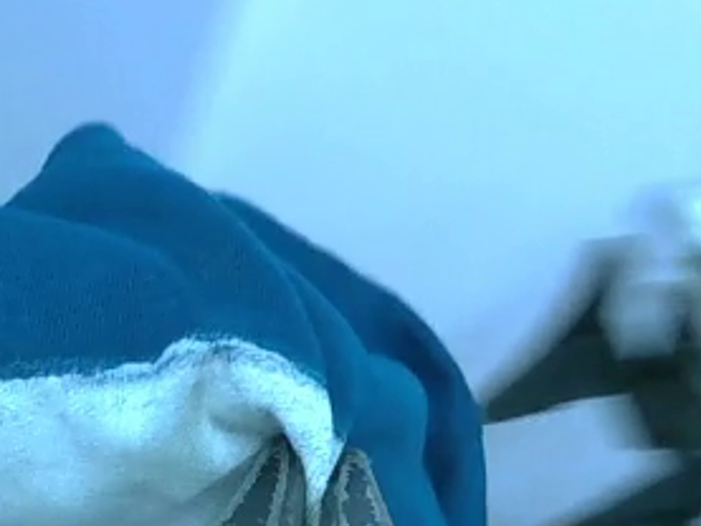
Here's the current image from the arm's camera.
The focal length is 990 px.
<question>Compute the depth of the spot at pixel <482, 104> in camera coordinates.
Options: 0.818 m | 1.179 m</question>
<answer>0.818 m</answer>
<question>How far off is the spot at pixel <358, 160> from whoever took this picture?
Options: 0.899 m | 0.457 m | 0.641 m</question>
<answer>0.899 m</answer>
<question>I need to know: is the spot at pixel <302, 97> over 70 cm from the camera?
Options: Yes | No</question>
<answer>Yes</answer>
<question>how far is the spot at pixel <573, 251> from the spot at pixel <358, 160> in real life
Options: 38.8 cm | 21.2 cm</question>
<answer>21.2 cm</answer>
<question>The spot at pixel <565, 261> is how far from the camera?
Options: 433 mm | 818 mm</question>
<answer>818 mm</answer>
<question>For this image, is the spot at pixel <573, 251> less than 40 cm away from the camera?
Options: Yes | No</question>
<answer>No</answer>
